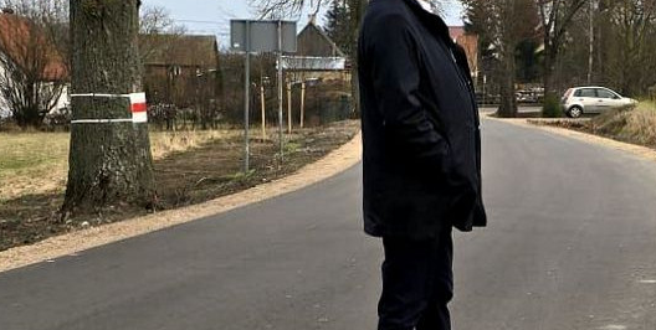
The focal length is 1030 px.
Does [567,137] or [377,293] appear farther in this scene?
[567,137]

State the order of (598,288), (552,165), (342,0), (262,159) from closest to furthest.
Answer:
(598,288)
(552,165)
(262,159)
(342,0)

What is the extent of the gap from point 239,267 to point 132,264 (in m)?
0.88

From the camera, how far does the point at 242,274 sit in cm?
768

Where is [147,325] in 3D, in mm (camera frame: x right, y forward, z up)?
(-1025, 6107, -927)

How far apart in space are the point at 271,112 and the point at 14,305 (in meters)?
33.2

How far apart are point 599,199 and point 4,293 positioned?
24.5ft

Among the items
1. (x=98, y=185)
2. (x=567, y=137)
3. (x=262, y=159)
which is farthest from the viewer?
(x=567, y=137)

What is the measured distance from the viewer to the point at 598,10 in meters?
53.6

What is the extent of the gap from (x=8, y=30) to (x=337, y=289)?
4480 cm

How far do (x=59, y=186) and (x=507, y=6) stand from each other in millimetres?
43894

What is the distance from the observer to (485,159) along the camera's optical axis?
19.3 meters

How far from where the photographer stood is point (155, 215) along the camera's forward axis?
11.7m

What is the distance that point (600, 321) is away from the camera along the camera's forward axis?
5818 millimetres

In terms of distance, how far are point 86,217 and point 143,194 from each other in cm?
80

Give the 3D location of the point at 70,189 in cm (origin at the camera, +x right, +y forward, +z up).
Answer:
(-281, 1183, -27)

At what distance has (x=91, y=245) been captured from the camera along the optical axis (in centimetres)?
951

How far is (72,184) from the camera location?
466 inches

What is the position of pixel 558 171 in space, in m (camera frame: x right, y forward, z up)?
(3.76, 16.49, -0.11)

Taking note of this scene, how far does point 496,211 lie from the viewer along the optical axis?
36.6ft

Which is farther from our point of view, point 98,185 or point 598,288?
point 98,185

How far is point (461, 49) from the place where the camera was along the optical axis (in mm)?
3986

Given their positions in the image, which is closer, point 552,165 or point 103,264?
point 103,264
